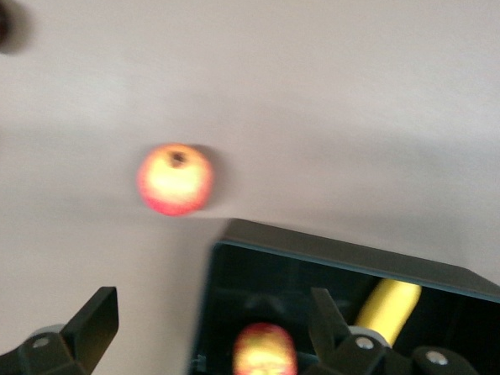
[request] Is the yellow banana seen at x=391, y=303 or the apple seen at x=176, y=174 nearer my end effector?
[reply] The apple
